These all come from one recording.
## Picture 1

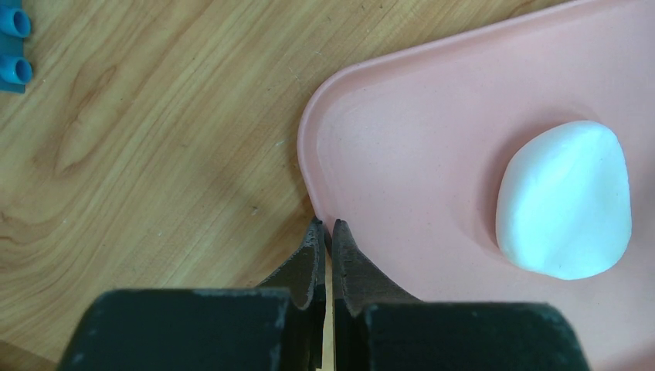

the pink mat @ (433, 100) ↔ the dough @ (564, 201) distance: 3.0 inches
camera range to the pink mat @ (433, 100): 6.1 inches
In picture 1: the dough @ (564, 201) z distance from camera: 6.1 inches
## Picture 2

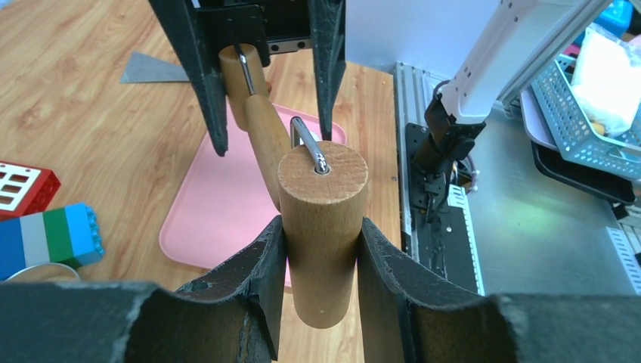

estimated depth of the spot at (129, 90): 20.3 inches
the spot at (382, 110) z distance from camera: 26.4 inches
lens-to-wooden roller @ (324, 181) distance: 4.3 inches
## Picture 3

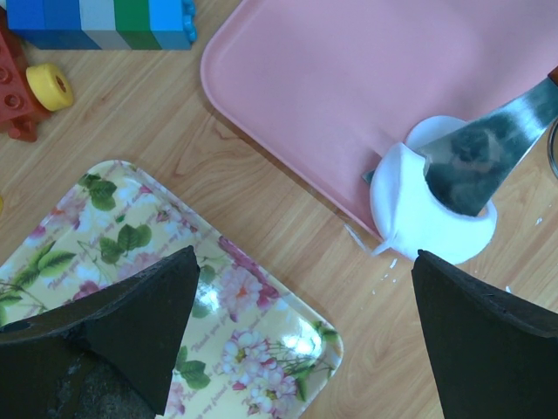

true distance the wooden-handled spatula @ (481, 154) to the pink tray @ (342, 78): 4.3 inches
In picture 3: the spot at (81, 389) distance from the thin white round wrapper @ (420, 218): 8.4 inches
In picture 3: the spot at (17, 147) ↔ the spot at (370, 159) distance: 9.4 inches
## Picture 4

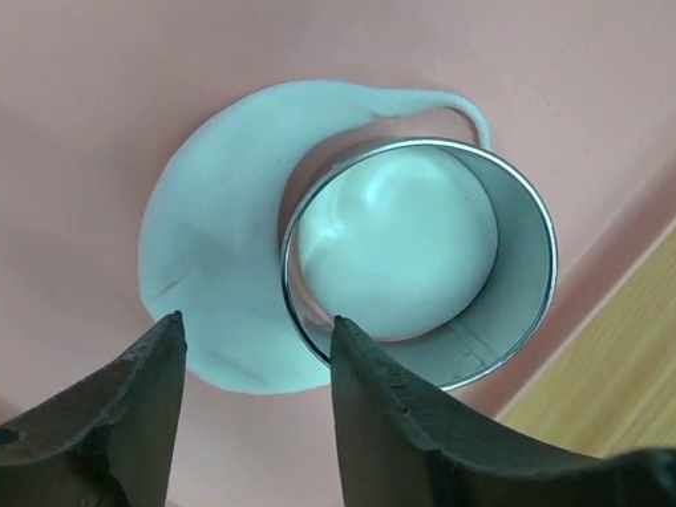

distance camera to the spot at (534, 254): 6.4 inches
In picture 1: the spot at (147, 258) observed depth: 5.7 inches
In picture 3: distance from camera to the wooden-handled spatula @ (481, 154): 8.8 inches
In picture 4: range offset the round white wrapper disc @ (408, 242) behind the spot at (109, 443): 4.4 inches
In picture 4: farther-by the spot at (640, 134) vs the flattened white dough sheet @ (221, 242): 1.1 inches
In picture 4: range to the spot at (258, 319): 6.6 inches
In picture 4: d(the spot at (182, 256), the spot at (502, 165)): 3.4 inches
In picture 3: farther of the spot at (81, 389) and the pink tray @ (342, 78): the pink tray @ (342, 78)
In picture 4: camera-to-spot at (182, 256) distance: 6.2 inches
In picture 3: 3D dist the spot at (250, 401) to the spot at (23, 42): 11.3 inches
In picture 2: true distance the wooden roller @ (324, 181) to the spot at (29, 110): 21.3 inches
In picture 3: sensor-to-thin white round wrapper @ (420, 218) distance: 9.5 inches
